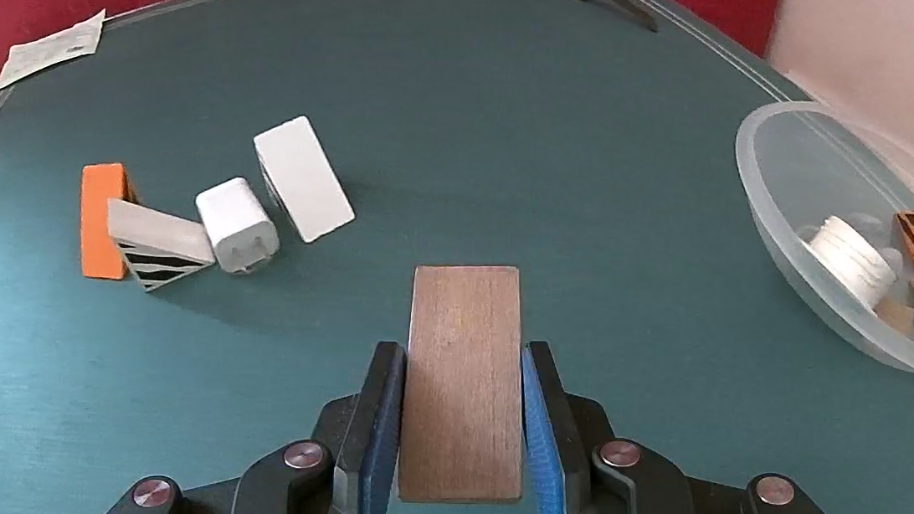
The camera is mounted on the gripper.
<question>Please identify which of the paper sheet at pixel column 80, row 39 and the brown wooden block at pixel column 462, row 391 is nearest the camera.</question>
<answer>brown wooden block</answer>
<question>Edge to edge, how wide is the white block at pixel column 295, row 167? Measure in mm. Roughly is fine. Digits only.</question>
<answer>32</answer>
